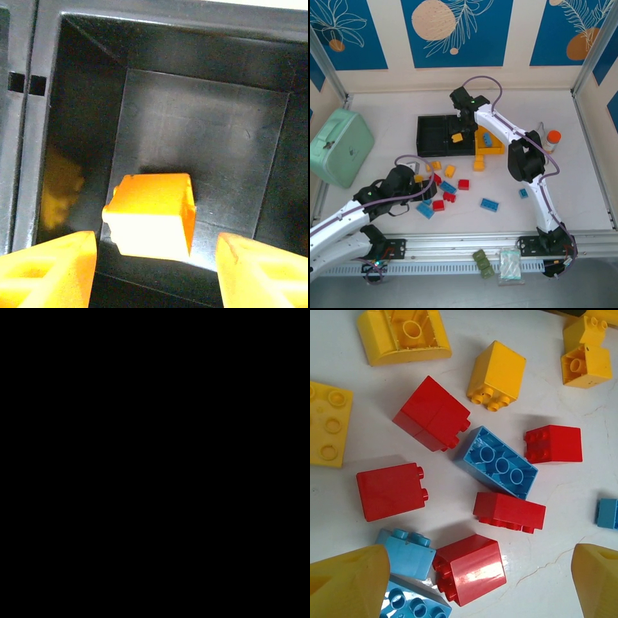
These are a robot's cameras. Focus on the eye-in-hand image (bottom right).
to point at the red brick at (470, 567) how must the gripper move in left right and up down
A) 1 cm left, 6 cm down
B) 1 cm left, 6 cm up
A
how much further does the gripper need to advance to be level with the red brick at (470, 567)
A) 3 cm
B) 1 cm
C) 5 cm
C
